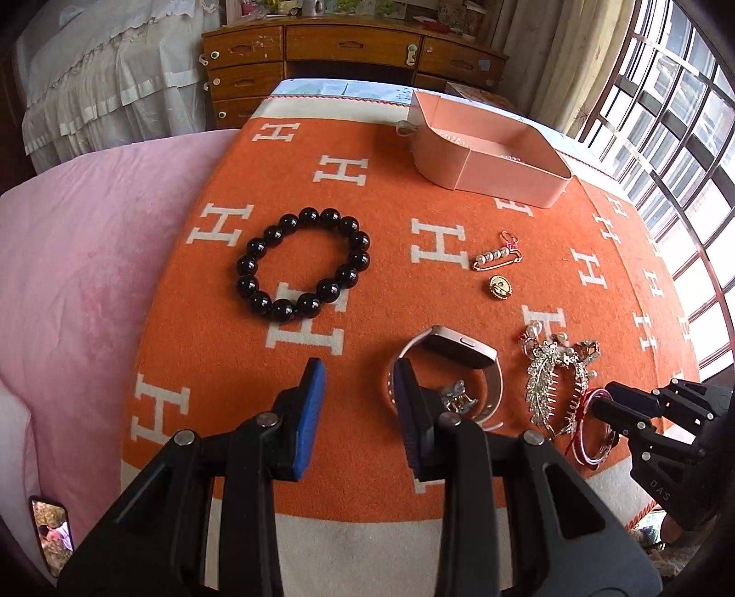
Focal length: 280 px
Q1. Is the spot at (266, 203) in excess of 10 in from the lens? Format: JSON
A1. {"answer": false}

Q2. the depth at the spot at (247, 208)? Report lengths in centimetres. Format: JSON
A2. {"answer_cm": 21.1}

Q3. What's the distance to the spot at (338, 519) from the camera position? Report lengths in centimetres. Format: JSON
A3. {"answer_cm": 11.1}

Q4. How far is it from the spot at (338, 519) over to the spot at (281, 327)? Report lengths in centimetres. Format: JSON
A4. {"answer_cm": 11.7}

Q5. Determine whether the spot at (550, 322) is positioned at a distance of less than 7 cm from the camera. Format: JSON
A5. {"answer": false}

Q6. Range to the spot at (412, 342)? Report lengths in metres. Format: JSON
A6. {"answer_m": 0.147}

